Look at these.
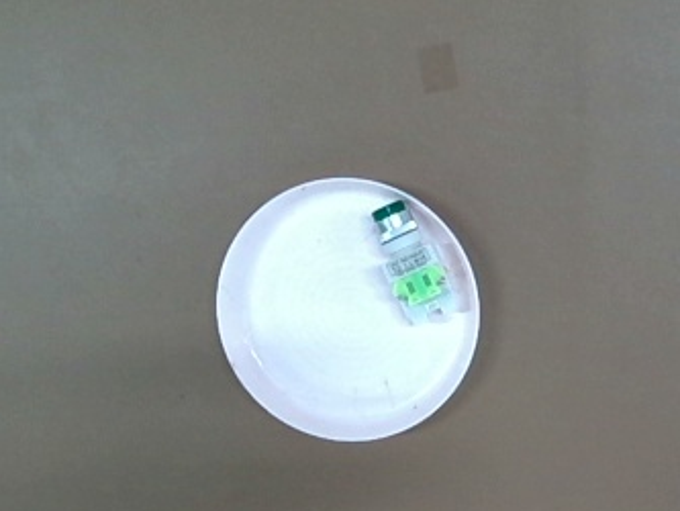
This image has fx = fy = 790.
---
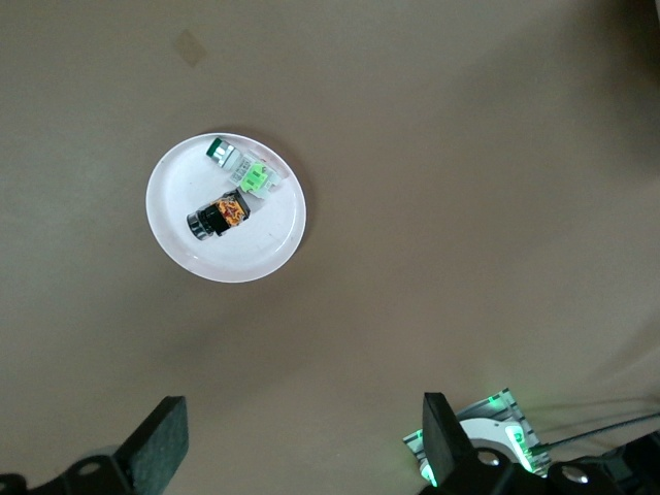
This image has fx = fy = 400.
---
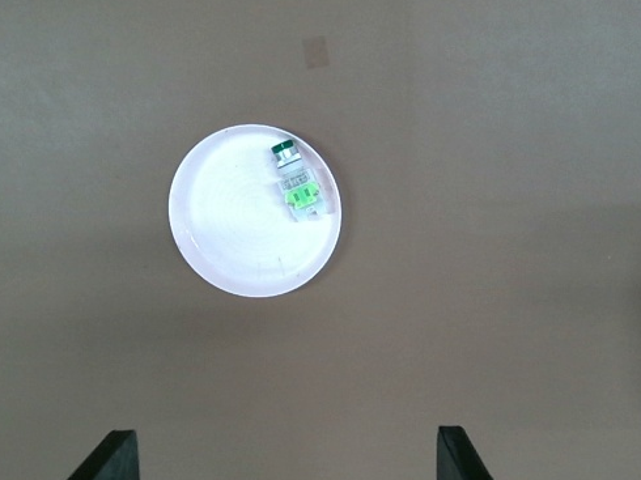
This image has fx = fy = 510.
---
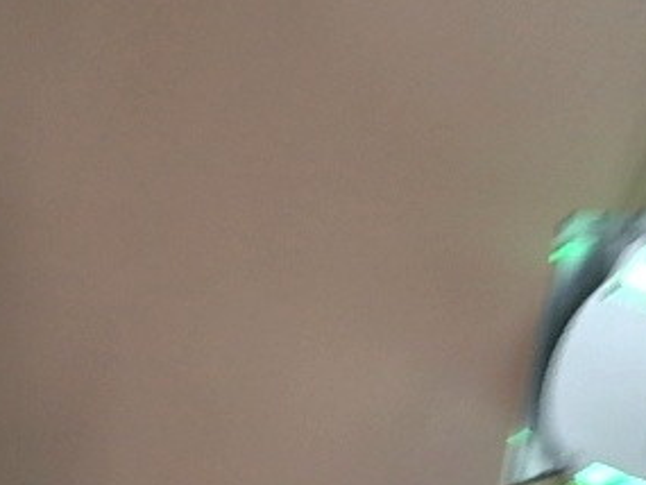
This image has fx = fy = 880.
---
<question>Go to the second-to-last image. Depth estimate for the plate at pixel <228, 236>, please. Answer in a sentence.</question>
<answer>The camera is separated from the plate at pixel <228, 236> by 55.9 cm.</answer>
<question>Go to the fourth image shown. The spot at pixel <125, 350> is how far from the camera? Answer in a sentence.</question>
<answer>The range from the camera to the spot at pixel <125, 350> is 38.8 cm.</answer>
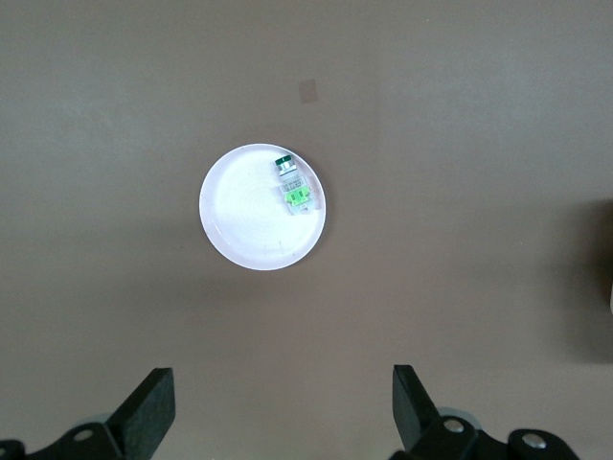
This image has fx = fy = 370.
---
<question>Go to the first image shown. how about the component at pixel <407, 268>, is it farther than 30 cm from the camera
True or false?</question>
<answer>true</answer>
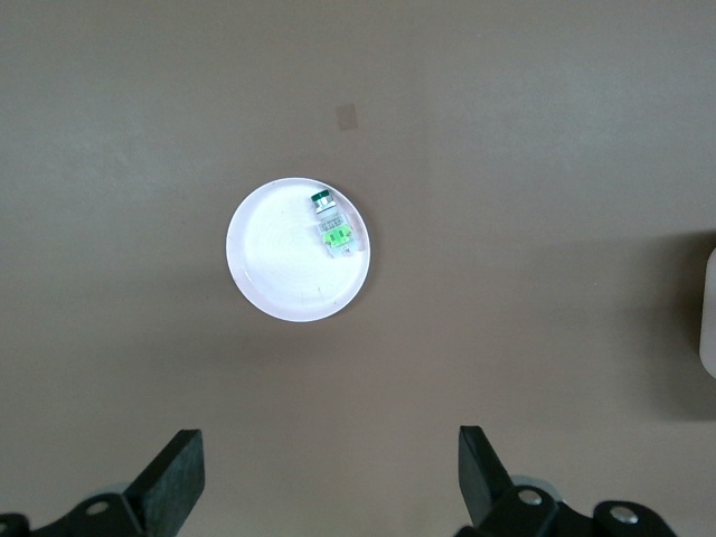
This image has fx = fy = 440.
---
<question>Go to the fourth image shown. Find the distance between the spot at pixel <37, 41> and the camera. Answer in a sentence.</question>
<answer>The estimated depth of the spot at pixel <37, 41> from the camera is 33.7 cm.</answer>
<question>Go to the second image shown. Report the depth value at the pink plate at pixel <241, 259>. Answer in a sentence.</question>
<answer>As far as I can tell, the pink plate at pixel <241, 259> is 51.1 cm from the camera.</answer>
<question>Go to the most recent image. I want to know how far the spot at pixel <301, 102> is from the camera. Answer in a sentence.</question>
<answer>Relative to the camera, the spot at pixel <301, 102> sits at a depth of 53.3 cm.</answer>
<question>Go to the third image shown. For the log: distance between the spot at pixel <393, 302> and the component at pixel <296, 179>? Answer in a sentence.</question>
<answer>As the crow flies, the spot at pixel <393, 302> to the component at pixel <296, 179> is 17.3 cm.</answer>
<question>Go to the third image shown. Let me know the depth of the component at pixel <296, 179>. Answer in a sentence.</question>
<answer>The component at pixel <296, 179> has a depth from the camera of 52.5 cm.</answer>
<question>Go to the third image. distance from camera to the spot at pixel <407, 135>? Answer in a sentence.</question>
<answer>The estimated depth of the spot at pixel <407, 135> from the camera is 52.8 cm.</answer>
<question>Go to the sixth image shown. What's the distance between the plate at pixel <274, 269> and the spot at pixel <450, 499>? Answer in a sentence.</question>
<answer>A string stretched from the plate at pixel <274, 269> to the spot at pixel <450, 499> would measure 41.3 cm.</answer>
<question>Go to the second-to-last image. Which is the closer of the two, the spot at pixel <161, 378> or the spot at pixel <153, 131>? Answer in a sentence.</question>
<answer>Comparing the spot at pixel <161, 378> and the spot at pixel <153, 131>, the smaller distance from the camera belongs to the spot at pixel <161, 378>.</answer>
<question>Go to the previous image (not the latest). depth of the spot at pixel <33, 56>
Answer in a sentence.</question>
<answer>The estimated depth of the spot at pixel <33, 56> from the camera is 53.2 cm.</answer>
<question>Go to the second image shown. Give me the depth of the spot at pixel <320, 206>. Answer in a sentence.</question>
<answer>The spot at pixel <320, 206> is at a depth of 49.0 cm.</answer>
